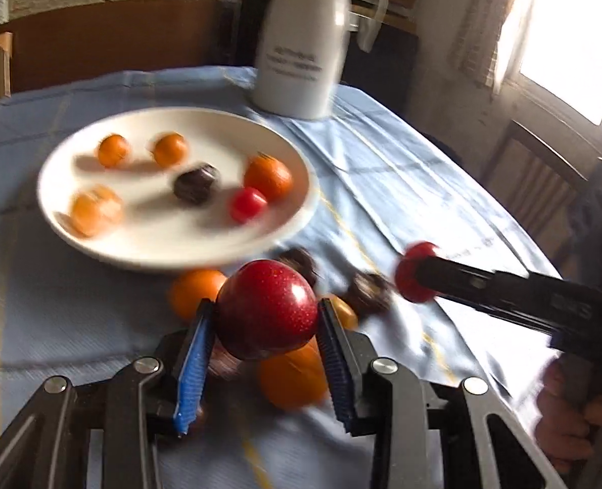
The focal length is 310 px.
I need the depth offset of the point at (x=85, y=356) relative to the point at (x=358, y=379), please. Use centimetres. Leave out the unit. 7.4
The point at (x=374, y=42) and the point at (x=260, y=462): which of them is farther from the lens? point at (x=374, y=42)
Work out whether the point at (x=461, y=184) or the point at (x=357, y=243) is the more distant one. point at (x=461, y=184)
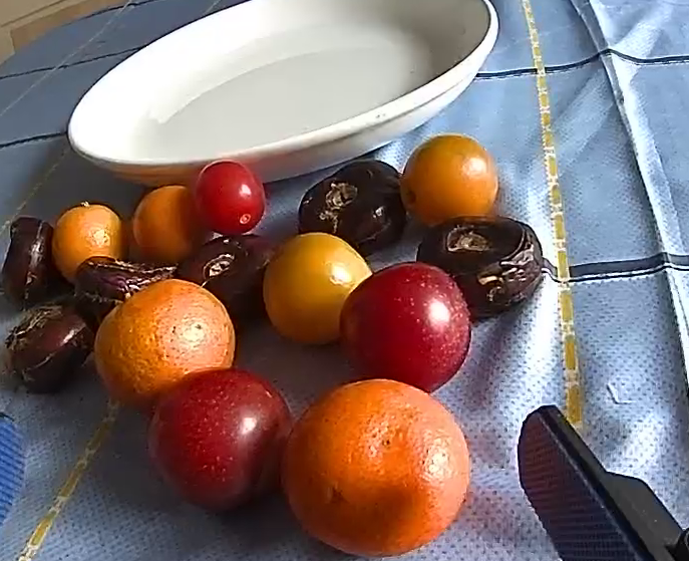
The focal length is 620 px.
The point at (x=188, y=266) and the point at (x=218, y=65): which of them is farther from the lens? point at (x=218, y=65)
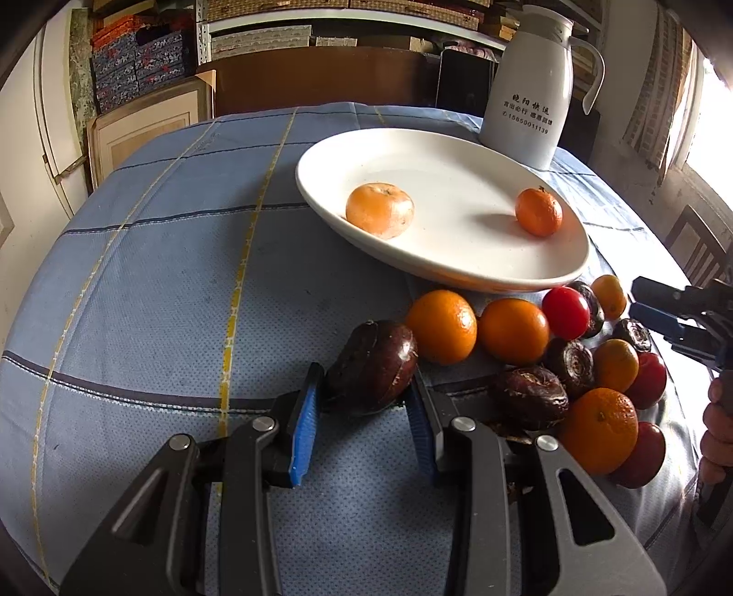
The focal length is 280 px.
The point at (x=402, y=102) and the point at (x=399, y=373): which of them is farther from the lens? point at (x=402, y=102)
